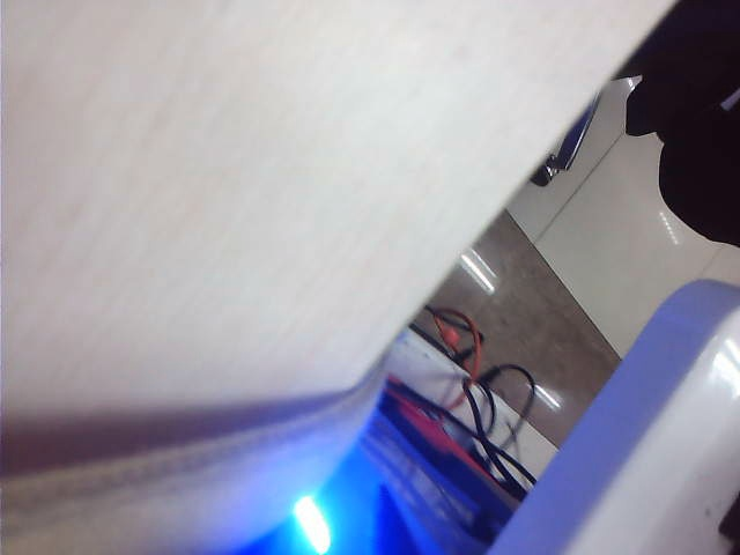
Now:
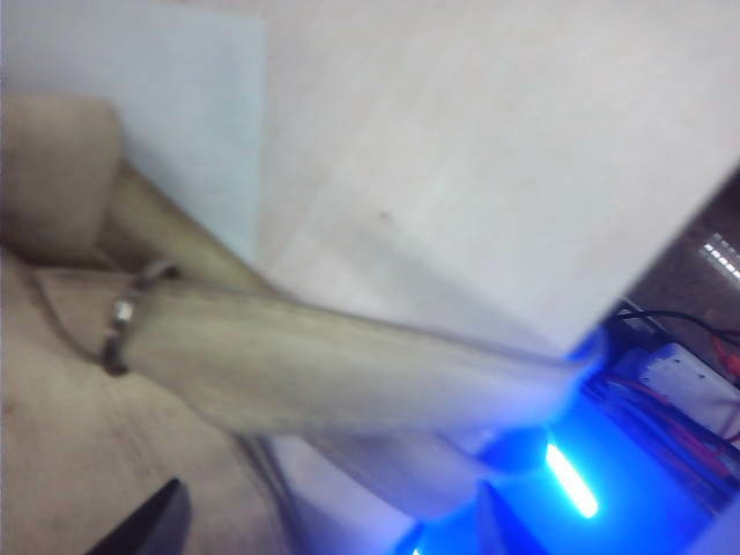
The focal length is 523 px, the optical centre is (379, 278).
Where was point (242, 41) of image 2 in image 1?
out of view
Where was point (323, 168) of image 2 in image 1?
out of view
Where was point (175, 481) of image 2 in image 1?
on the gripper
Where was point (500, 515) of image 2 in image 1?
on the gripper
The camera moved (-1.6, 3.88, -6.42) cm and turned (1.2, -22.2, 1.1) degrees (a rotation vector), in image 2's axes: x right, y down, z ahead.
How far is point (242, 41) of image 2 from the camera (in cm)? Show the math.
In image 1: out of view, so can't triangulate
Depth ≈ 12.4 cm
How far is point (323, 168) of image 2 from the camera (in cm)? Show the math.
In image 1: out of view, so can't triangulate
Depth ≈ 13.2 cm
